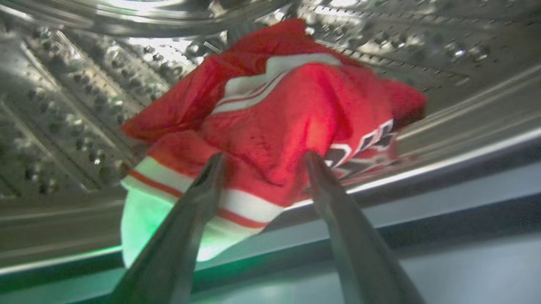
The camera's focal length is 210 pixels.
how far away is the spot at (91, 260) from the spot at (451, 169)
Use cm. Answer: 18
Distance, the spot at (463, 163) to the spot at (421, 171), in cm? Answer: 2
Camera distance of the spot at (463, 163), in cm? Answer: 10
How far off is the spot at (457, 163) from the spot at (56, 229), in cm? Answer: 20
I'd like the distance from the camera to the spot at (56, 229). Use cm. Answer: 10
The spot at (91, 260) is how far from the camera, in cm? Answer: 10
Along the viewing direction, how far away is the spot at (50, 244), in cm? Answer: 9
